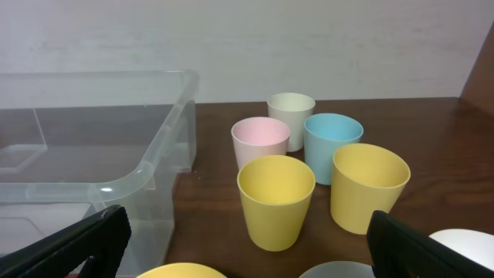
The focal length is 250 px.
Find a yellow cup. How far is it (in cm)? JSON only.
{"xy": [275, 178], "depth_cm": 28.3}
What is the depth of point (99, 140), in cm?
42.8
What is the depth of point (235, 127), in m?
0.34
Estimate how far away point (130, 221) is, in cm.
19.4
